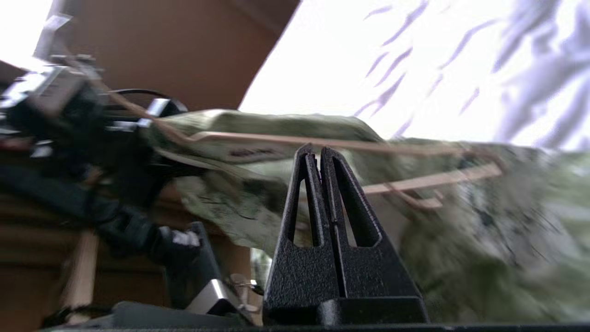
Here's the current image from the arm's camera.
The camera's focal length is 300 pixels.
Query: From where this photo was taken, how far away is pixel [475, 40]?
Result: 39.9 cm.
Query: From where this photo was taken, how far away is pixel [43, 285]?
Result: 145.0 cm.
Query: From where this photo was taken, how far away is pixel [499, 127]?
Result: 34.1 cm.
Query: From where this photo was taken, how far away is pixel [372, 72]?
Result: 53.2 cm.
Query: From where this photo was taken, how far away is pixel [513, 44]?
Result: 35.8 cm.
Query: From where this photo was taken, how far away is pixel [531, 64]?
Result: 33.7 cm.
